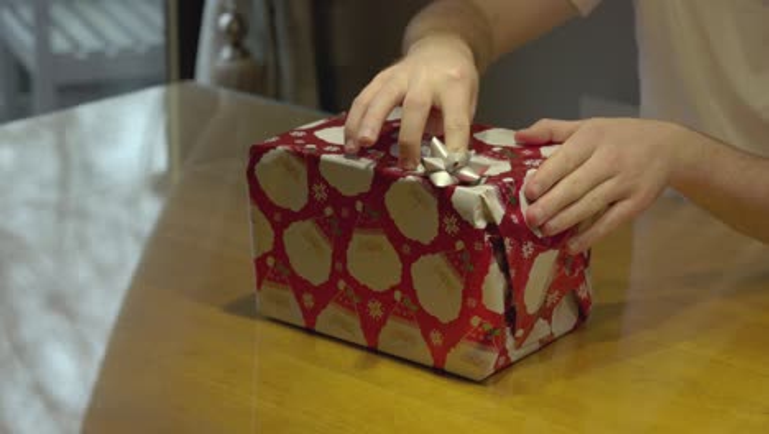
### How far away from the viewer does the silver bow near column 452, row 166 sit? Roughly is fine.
About 6 ft from the camera.

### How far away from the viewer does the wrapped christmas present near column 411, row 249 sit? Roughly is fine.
About 6 ft from the camera.

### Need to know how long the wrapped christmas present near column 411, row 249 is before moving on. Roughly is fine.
Estimated 1 ft.

